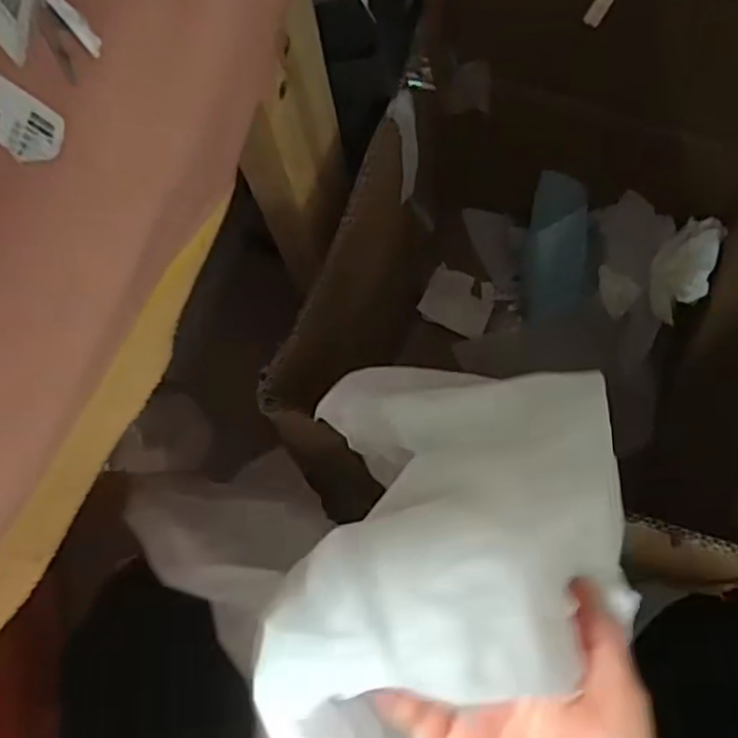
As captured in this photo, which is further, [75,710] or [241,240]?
[241,240]

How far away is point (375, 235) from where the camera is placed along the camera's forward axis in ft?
1.66

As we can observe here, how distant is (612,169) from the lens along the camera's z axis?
2.423 feet

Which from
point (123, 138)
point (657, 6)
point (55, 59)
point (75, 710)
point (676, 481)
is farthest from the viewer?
point (676, 481)

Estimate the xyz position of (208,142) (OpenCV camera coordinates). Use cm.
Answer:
(-5.9, -8.5, 27.3)

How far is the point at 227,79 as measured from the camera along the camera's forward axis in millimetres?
270

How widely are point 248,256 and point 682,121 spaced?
0.45 metres

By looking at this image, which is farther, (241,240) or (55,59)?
(241,240)

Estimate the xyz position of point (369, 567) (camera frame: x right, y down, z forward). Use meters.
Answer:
(0.001, 0.081, 0.269)

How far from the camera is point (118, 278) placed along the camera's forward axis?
262 mm

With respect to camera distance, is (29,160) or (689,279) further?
(689,279)

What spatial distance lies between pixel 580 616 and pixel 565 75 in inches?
23.85

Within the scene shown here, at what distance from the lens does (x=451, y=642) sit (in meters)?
0.23

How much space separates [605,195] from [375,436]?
1.736ft

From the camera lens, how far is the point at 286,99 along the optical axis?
39.9 cm

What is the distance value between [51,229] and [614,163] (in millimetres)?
647

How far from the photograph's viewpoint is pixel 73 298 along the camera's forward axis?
25.1 centimetres

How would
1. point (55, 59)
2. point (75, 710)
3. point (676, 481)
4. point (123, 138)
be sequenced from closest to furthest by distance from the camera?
point (55, 59)
point (123, 138)
point (75, 710)
point (676, 481)

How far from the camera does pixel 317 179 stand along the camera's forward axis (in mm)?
480

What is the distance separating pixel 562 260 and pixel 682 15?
0.822 ft

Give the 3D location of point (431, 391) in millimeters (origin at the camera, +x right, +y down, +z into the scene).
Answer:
(33, 12, 337)

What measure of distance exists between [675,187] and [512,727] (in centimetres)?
61.7

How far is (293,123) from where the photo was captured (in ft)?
1.37
